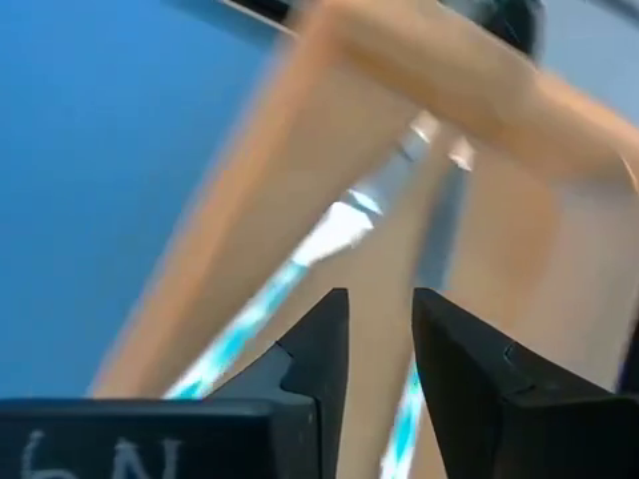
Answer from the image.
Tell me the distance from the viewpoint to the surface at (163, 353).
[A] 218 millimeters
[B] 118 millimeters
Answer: A
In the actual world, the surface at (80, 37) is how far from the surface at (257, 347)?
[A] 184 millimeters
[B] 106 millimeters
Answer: A
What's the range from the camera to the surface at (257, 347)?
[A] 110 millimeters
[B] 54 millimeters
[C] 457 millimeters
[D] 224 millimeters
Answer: D
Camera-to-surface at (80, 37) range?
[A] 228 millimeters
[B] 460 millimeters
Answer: A
